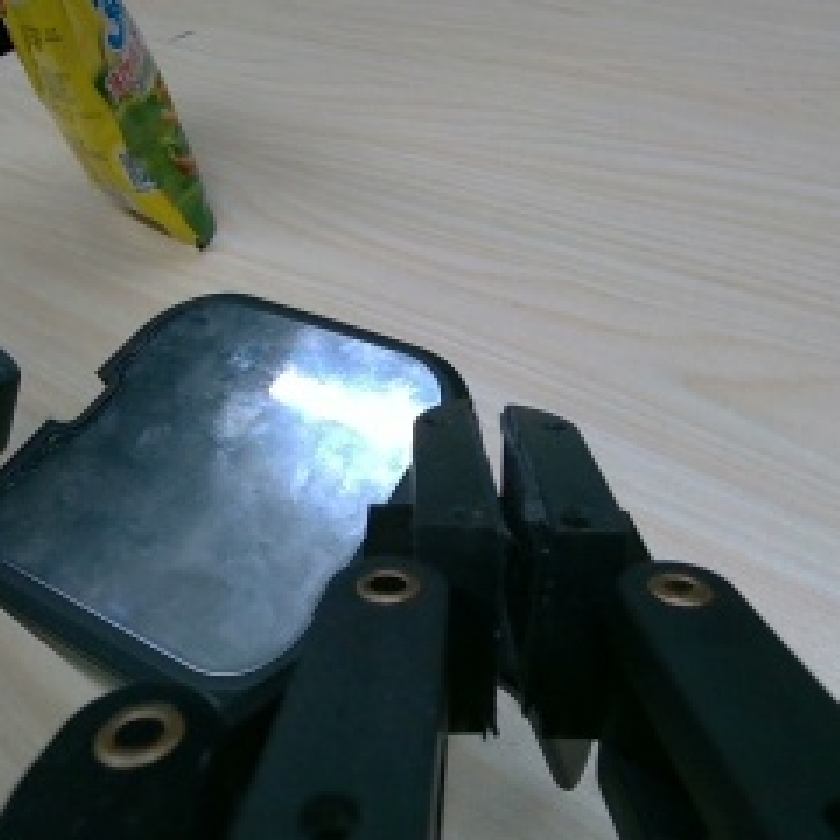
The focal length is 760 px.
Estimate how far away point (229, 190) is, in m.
0.355
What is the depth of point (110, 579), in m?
0.116
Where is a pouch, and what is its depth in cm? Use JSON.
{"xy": [103, 106], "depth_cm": 27.9}
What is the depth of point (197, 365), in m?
0.144
